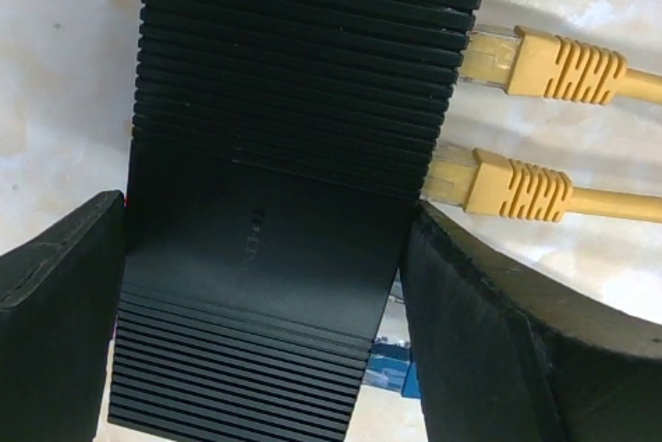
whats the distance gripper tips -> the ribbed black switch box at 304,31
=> about 5.3 cm
